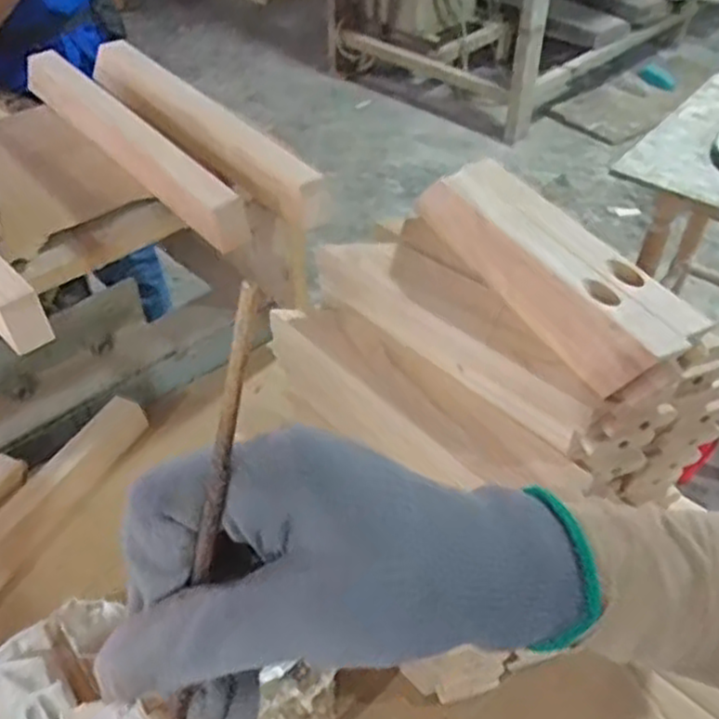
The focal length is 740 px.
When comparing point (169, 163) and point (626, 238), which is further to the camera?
point (626, 238)

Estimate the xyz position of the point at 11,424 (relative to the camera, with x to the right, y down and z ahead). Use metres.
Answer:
(-0.385, 0.071, 0.822)

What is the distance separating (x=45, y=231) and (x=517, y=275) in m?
0.45

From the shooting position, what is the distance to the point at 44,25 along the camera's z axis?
56.04 inches

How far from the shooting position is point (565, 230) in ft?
1.83

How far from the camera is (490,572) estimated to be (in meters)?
0.20

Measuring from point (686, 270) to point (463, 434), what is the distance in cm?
169.4

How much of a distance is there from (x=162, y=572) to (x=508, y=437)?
1.334ft

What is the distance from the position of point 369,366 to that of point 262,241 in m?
0.41

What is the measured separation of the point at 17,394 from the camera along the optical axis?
835 mm

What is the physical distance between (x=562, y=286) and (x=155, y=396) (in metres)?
0.56

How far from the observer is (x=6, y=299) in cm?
55.9

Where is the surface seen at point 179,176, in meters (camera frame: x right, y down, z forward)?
(-0.164, -0.168, 0.679)

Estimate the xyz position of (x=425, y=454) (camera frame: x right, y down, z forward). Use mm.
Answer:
(51, 74, 576)

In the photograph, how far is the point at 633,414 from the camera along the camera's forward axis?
0.51 m

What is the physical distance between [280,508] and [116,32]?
63.40 inches

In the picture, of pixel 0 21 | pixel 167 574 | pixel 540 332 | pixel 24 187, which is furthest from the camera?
pixel 0 21

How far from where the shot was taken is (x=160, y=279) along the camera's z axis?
1.70m

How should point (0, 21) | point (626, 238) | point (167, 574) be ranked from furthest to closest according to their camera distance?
1. point (626, 238)
2. point (0, 21)
3. point (167, 574)

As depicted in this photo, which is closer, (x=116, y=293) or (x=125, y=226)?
(x=125, y=226)

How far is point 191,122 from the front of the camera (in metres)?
0.80

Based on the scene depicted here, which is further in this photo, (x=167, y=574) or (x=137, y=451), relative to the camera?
(x=137, y=451)

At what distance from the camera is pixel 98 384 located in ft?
2.81
